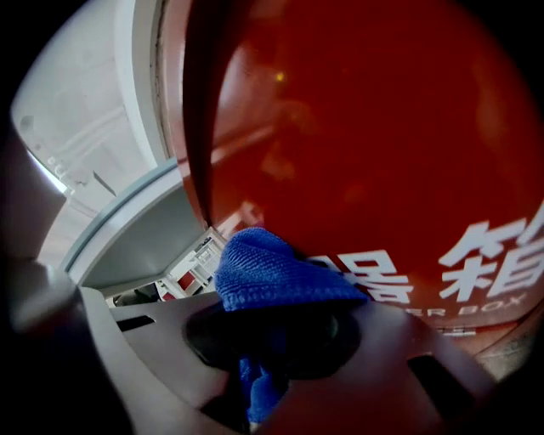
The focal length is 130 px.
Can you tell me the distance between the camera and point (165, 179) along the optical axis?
291 mm

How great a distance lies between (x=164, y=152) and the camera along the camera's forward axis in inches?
33.82

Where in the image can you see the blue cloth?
(273, 273)

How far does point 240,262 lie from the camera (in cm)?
6.9

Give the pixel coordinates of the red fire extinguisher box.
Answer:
(365, 127)
